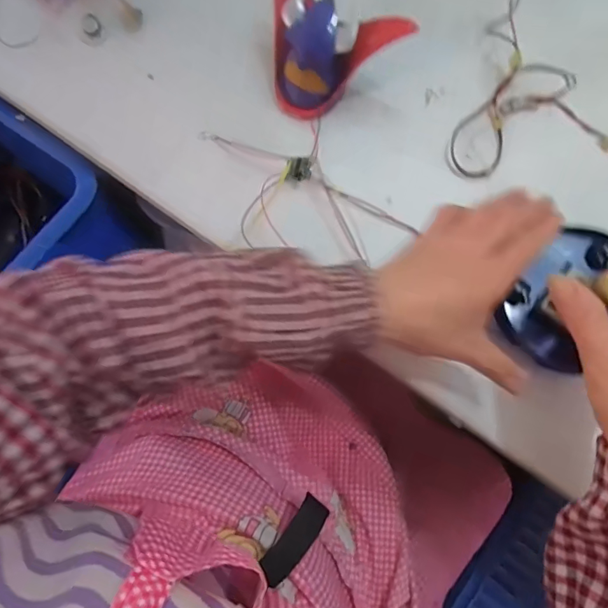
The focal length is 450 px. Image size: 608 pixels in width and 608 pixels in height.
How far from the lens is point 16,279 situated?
0.805ft

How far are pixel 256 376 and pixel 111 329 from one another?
263 millimetres

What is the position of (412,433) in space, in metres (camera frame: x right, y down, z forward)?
(0.170, 0.204, 0.714)

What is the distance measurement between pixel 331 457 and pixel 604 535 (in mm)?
292

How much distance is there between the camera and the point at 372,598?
1.448ft

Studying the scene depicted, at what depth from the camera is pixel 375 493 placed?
48.5 centimetres

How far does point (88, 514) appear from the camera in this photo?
26.3 cm

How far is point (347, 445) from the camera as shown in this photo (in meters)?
0.518

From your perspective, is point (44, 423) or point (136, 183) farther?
point (136, 183)

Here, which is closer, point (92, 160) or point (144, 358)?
point (144, 358)

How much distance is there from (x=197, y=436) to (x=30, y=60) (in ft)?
1.243

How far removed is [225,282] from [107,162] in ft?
0.733

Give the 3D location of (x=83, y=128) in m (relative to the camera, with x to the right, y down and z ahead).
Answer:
(-0.198, -0.158, 0.407)

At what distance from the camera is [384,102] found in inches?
16.22

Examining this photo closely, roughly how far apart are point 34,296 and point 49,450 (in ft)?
0.276

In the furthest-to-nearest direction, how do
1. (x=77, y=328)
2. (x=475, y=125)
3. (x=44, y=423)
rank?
(x=475, y=125), (x=77, y=328), (x=44, y=423)

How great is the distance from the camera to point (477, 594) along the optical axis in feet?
2.141

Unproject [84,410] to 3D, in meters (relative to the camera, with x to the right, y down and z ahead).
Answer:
(-0.129, 0.063, 0.265)

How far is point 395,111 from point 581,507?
1.099 feet

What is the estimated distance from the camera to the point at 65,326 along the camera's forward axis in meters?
0.247

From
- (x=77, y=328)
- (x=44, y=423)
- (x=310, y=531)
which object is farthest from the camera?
(x=310, y=531)

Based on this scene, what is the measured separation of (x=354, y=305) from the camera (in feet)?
0.913

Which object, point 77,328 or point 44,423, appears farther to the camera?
point 77,328
